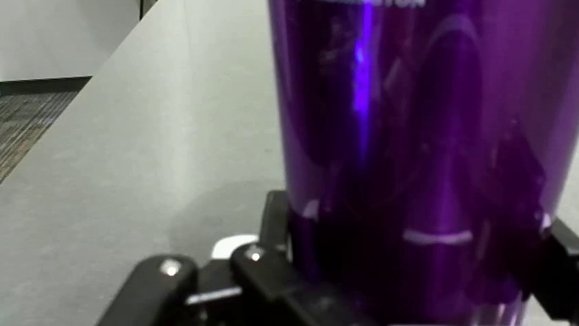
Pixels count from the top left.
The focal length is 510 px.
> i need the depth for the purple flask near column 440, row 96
Estimated at 96 millimeters.
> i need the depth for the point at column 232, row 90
Estimated at 465 millimeters.
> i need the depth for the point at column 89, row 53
Estimated at 2921 millimeters.
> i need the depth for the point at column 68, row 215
Estimated at 294 millimeters.
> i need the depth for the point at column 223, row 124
Estimated at 398 millimeters.
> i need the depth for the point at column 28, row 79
Estimated at 2998 millimeters.
